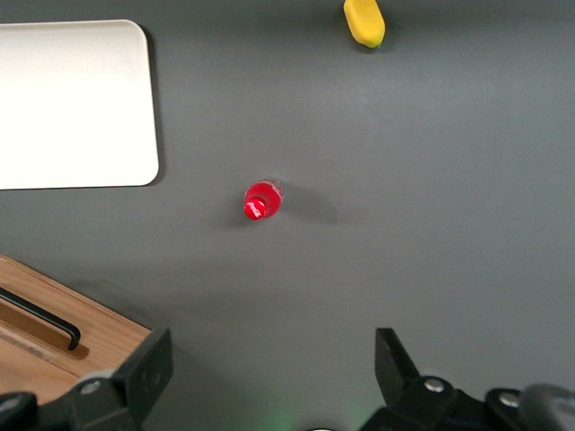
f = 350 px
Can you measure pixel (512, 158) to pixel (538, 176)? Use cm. 5.8 centimetres
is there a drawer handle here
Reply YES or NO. YES
